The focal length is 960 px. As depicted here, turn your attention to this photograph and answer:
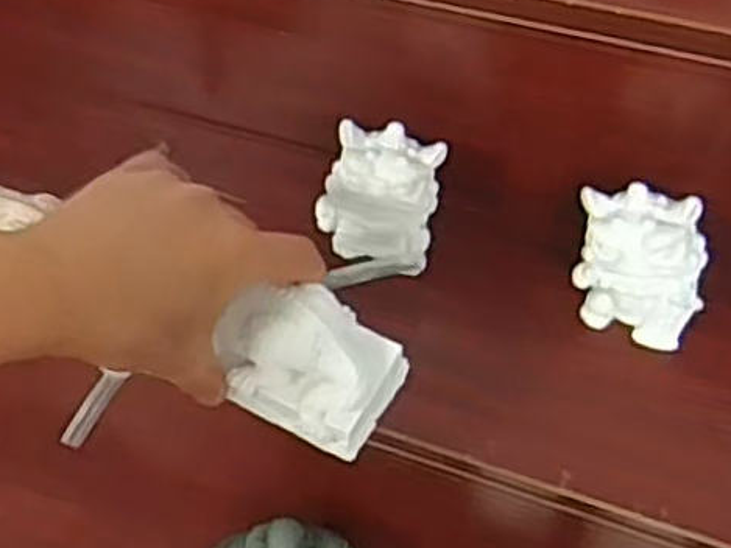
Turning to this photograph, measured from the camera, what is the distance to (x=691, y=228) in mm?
562

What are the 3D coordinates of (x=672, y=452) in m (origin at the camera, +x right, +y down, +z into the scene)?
(0.181, 0.105, 0.587)

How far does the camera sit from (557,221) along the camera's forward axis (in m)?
0.654

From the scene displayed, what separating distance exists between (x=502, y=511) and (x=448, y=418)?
0.084 meters

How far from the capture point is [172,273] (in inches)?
16.60

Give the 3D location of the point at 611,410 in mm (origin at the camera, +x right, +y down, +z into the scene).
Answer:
(153, 84, 615)

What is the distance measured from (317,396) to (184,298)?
0.301 ft

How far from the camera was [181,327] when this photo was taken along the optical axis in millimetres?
437

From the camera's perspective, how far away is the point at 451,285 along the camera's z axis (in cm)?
68.2

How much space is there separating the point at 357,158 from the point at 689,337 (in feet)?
0.769

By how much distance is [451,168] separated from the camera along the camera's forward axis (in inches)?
27.21

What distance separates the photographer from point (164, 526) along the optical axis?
0.735 m

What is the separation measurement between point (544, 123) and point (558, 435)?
20.6 centimetres

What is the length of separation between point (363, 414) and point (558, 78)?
0.286 meters

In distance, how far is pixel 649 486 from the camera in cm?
58.7

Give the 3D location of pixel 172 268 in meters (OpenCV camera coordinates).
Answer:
(-0.085, -0.003, 0.421)

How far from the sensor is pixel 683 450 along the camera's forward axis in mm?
585

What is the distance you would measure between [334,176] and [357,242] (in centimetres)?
4.7
